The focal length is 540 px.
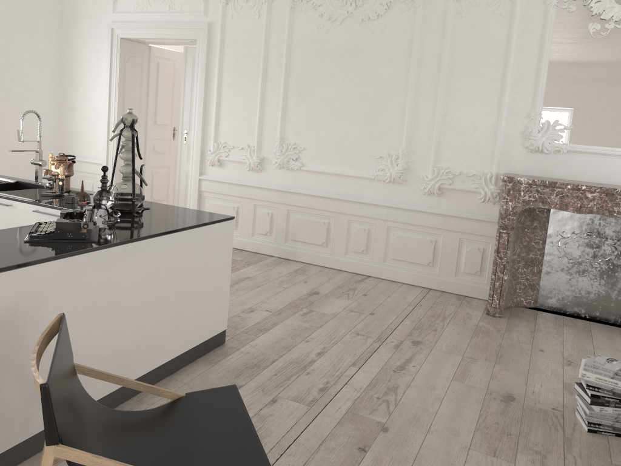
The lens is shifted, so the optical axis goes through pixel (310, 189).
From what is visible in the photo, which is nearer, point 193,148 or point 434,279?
point 434,279

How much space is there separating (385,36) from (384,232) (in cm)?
198

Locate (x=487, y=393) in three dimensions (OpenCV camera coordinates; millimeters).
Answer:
(1087, 1246, 3285)

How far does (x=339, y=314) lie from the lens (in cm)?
445

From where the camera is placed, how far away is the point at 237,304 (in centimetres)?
445

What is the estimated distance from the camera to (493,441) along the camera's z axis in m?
2.77

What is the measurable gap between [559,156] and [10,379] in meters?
4.47

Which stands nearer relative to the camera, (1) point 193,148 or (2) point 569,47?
(2) point 569,47

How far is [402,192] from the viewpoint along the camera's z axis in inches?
214

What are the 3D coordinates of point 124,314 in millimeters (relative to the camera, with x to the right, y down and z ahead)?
(-952, 634, 2744)

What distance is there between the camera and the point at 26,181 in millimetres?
4327

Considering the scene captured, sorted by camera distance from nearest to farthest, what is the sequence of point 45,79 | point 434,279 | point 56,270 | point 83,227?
1. point 56,270
2. point 83,227
3. point 434,279
4. point 45,79

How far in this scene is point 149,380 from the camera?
300 centimetres

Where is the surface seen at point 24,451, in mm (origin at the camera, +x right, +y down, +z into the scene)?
(-1228, 1121, 2303)

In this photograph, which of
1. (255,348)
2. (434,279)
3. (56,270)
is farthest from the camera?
(434,279)

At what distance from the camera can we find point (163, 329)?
3.05 meters

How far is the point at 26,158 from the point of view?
7039mm

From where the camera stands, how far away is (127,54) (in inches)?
278

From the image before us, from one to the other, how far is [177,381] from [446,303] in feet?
9.06

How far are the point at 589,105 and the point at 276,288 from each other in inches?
127

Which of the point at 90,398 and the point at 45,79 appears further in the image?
the point at 45,79

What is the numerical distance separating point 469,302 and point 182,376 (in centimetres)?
294

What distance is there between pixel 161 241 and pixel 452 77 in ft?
11.1
